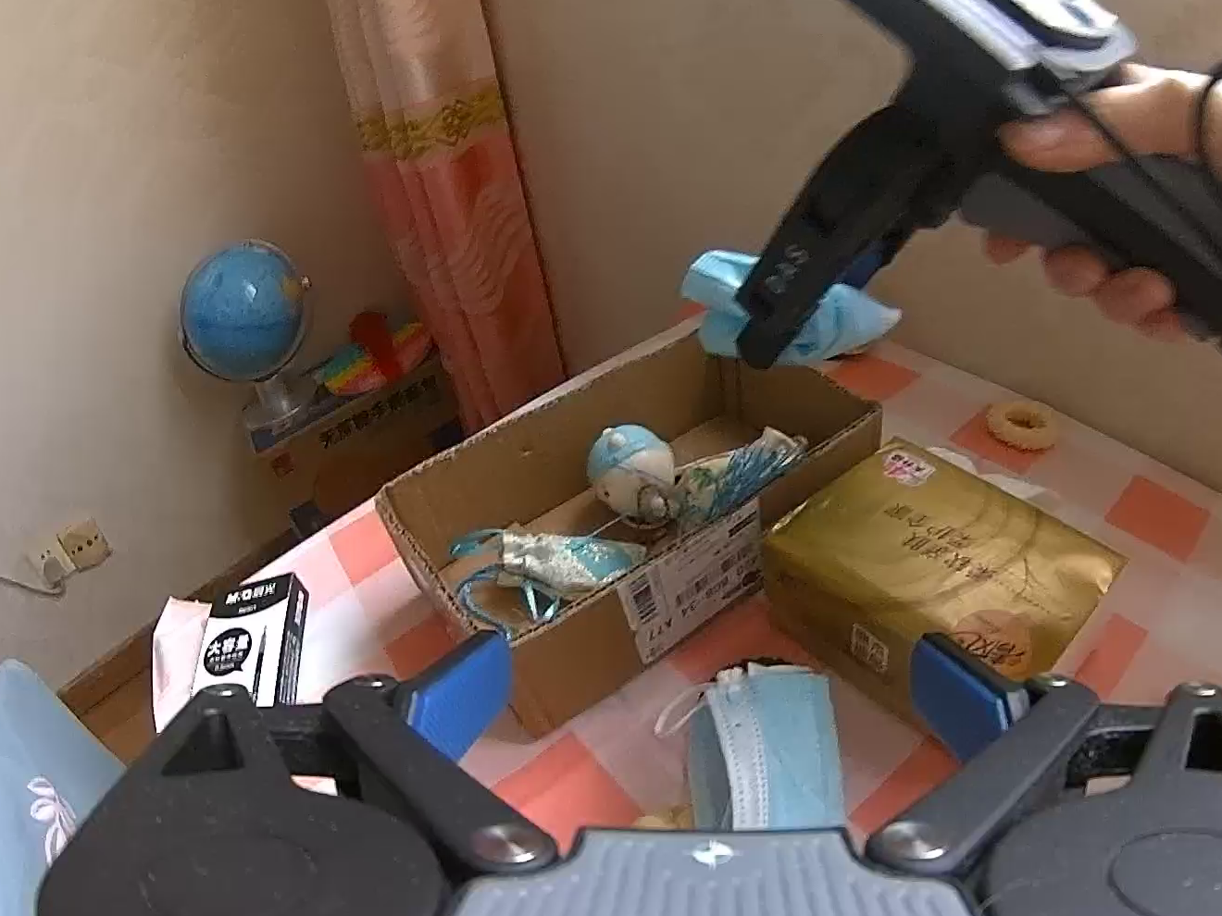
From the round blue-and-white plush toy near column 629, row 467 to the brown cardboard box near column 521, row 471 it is 0.064 m.
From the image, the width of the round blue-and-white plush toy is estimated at 0.046 m.
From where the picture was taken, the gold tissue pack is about 0.272 m away.
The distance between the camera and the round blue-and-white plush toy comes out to 0.357 m.
